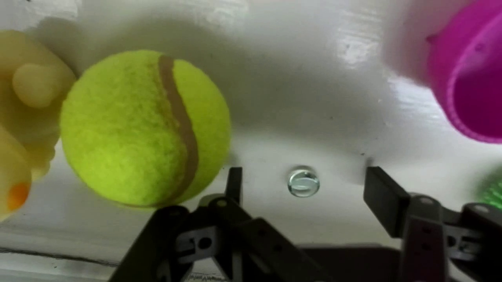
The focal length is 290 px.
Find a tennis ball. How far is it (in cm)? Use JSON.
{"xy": [145, 129], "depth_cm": 9.2}
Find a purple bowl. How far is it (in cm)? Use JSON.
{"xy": [445, 66], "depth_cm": 10.5}
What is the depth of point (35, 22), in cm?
12.8
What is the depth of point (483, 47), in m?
0.12
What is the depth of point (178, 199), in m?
0.11
